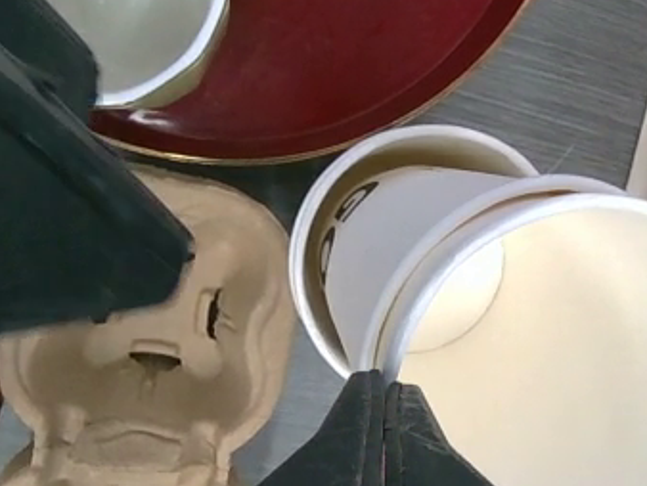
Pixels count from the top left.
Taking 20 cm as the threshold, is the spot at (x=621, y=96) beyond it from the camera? yes
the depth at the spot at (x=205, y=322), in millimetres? I'd say 324 mm.
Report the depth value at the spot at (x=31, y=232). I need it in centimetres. Estimated at 10.1 cm.
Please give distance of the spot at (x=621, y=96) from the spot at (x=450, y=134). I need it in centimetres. About 17.2 cm.
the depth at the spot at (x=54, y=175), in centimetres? About 9.8 cm from the camera.
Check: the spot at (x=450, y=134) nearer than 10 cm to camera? no
